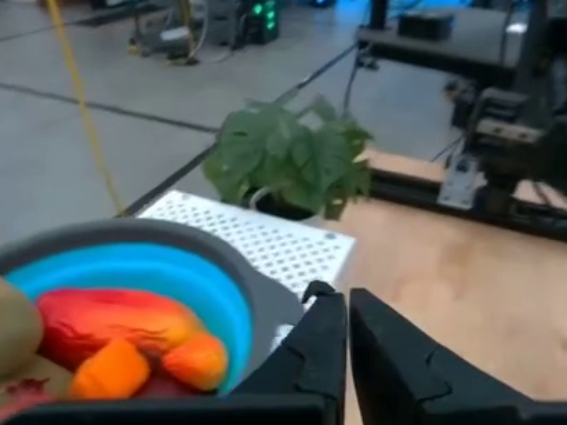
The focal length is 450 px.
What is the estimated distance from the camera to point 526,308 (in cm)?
54.9

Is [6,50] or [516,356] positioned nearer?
[516,356]

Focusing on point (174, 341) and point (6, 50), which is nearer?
point (174, 341)

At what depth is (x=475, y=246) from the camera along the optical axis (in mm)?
656

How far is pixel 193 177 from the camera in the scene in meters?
2.50

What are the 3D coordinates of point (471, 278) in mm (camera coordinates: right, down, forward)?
(257, 90, 597)

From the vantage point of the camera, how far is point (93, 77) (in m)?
3.95

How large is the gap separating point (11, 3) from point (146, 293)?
281.82 inches

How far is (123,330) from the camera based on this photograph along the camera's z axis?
269 mm

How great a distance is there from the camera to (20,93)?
363.7 centimetres

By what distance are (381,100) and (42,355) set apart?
3.53 m

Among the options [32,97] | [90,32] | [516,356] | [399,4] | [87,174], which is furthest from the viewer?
[90,32]

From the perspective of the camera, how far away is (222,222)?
46.6 cm

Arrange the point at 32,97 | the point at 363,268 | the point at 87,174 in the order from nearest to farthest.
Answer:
the point at 363,268 → the point at 87,174 → the point at 32,97

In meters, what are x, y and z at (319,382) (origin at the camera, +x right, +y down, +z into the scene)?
(0.005, 0.024, 0.062)

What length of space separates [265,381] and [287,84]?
12.873 feet

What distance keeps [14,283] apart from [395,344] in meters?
0.30

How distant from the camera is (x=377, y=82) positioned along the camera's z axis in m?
3.91

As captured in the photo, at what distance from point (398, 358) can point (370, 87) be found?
154.57 inches

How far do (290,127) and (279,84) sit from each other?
3.50 metres

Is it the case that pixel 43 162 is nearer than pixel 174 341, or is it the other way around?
pixel 174 341

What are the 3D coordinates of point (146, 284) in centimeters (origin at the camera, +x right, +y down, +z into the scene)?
(-9.7, 5.2, 32.2)

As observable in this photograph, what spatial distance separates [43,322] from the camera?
0.894 feet
